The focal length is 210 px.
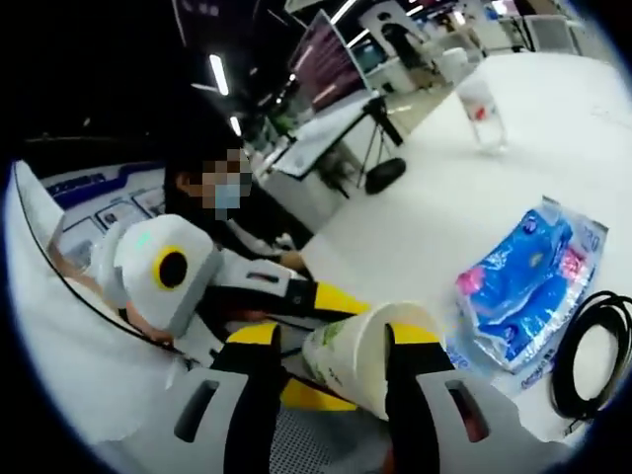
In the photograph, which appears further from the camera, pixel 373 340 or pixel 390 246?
pixel 390 246

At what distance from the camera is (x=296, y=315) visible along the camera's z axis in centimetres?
14.9

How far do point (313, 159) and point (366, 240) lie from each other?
0.571ft

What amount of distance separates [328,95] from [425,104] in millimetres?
2803

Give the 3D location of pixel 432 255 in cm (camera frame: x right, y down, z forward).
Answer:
(13.1, 2.8, 23.2)

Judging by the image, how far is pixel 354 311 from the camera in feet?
0.432

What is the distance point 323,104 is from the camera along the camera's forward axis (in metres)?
0.547

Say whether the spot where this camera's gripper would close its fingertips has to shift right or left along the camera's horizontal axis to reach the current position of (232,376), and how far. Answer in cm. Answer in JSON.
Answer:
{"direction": "left", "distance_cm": 4.5}

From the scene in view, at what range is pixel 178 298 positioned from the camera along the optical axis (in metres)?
0.099

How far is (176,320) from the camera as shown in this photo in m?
0.098

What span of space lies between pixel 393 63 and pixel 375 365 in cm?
407.1

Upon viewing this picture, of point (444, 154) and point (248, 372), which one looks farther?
point (444, 154)

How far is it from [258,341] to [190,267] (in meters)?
0.063

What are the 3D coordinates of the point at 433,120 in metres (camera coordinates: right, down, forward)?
(0.278, -0.286, 0.432)

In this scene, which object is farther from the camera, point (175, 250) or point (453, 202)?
point (453, 202)

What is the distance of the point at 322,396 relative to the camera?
0.307 ft

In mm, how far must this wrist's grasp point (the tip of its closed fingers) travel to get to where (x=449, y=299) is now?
130

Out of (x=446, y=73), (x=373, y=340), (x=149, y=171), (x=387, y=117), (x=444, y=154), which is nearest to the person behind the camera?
(x=373, y=340)

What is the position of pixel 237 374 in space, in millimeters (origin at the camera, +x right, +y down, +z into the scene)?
(-33, 54, 60)

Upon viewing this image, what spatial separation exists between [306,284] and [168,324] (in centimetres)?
9.9

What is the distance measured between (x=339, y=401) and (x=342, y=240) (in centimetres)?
30.2

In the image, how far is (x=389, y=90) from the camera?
3.354m

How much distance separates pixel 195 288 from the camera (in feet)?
0.374

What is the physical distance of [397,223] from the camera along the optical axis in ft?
1.016

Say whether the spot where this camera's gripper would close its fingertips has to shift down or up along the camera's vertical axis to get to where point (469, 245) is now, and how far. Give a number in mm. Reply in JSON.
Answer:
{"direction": "up", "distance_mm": 40}

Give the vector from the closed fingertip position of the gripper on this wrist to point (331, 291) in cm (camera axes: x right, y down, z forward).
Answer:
(-0.7, -1.5, 1.1)

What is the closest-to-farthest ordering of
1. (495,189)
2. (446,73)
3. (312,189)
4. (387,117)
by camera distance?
(495,189), (387,117), (312,189), (446,73)
